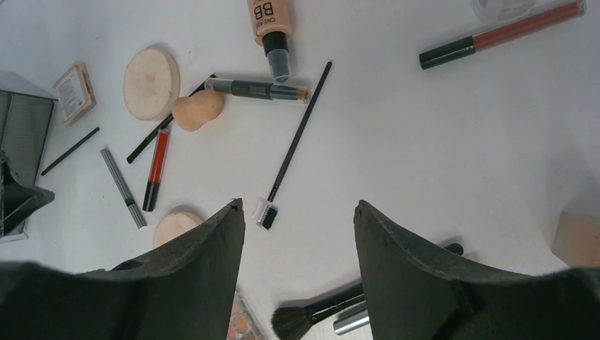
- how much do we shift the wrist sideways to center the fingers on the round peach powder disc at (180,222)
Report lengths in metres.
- Left by 0.140m.
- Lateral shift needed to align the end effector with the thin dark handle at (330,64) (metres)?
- Right by 0.028m.
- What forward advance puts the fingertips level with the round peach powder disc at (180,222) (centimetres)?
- About 9.3cm.
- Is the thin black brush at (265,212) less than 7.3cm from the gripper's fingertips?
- No.
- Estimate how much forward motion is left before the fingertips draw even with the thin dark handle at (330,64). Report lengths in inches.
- About 6.9in.
